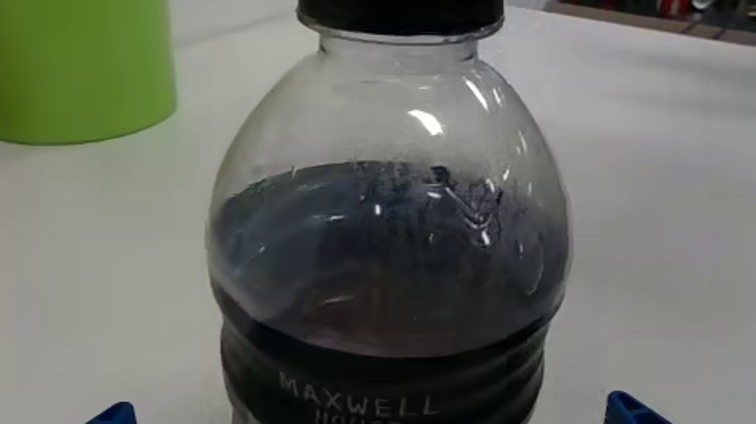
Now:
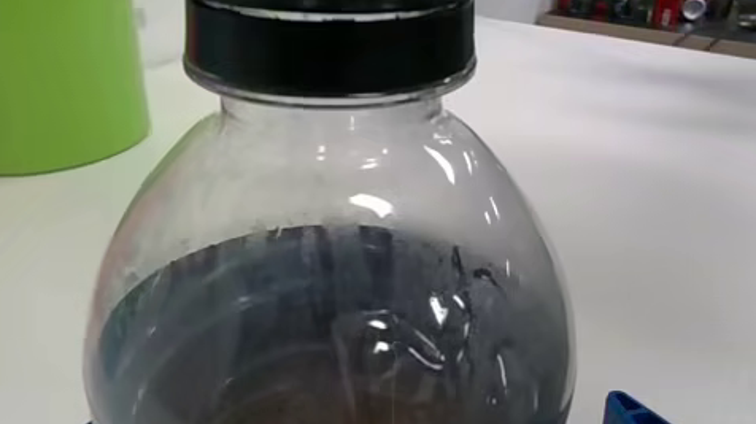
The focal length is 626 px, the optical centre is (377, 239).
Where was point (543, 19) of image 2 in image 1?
[553, 6]
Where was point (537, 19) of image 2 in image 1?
[547, 6]
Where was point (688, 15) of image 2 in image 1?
[697, 4]
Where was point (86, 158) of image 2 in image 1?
[122, 131]
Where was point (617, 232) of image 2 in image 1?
[618, 205]
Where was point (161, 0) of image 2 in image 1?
out of view
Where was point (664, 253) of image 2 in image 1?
[662, 224]
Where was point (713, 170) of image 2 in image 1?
[712, 151]
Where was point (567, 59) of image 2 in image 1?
[576, 45]
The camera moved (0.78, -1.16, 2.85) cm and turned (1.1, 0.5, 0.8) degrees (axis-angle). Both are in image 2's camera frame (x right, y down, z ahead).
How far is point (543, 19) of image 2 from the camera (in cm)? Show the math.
Same point in image 1: (553, 6)
Lens distortion: small
With the camera's turn undone = (553, 6) rotated by (-1.1, -0.5, -0.8) degrees = (543, 18)
Disparity in y = 18 - 19 = -1 px, too small to triangulate
Depth: about 144.6 cm
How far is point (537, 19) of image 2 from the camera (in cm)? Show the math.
Same point in image 1: (547, 6)
Lens distortion: small
With the camera's turn undone = (547, 6) rotated by (-1.1, -0.5, -0.8) degrees = (537, 18)
Disparity in y = 18 - 19 = -1 px, too small to triangulate
Depth: about 142.6 cm
